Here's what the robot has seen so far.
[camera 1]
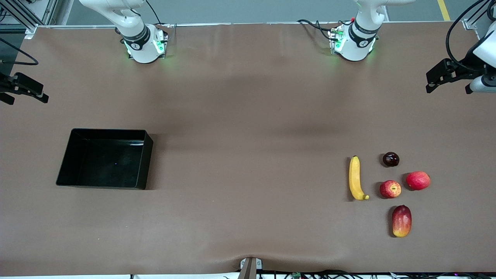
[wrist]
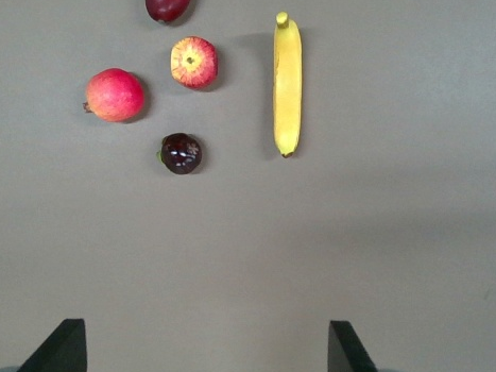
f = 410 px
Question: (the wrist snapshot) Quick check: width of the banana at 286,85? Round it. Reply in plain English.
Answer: Edge to edge, the banana at 286,85 spans 4 cm.

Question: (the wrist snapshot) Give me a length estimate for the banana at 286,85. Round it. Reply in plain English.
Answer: Tip to tip, the banana at 286,85 measures about 19 cm.

